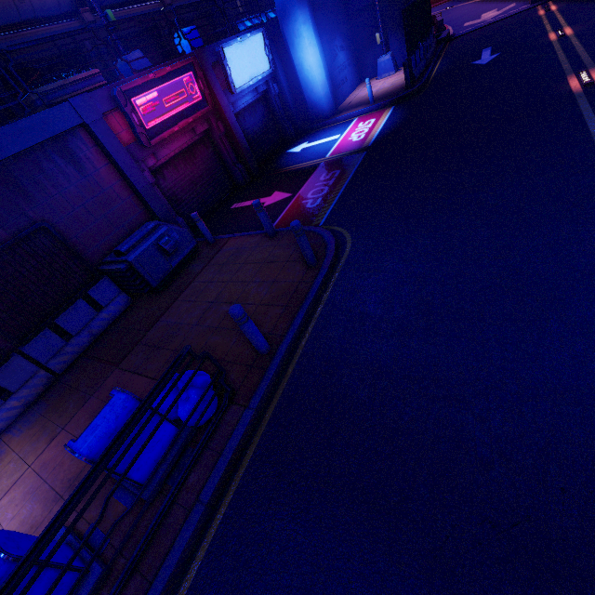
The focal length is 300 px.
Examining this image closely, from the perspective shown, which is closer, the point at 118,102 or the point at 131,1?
the point at 118,102

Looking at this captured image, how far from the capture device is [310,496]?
11.3 feet

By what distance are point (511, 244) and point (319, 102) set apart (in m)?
14.2

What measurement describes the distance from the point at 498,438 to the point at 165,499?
13.2 feet

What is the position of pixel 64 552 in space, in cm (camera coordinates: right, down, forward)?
(-279, 306, 356)

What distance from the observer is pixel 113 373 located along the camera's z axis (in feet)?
21.1

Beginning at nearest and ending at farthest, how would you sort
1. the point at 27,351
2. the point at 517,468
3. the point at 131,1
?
1. the point at 517,468
2. the point at 27,351
3. the point at 131,1

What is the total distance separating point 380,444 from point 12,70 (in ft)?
35.4

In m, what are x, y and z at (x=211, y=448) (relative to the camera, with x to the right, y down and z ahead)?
(-1.21, 2.13, 4.19)

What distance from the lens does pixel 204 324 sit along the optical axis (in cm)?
644

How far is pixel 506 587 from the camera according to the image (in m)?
2.44

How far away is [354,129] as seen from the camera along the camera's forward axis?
13227mm

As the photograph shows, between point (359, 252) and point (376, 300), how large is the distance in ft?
5.31

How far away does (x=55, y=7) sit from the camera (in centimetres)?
1156

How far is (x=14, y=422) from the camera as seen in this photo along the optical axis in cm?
655

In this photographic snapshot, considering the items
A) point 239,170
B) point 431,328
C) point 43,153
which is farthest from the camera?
point 239,170

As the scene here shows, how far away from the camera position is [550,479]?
2.80m

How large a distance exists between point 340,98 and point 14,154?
15.8 metres

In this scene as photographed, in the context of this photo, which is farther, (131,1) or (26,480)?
(131,1)

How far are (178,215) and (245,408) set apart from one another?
9.12 meters

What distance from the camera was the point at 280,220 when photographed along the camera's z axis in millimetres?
9289

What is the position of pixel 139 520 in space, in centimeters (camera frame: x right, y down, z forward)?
(-203, 287, 384)

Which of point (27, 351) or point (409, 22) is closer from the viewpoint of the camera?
point (27, 351)
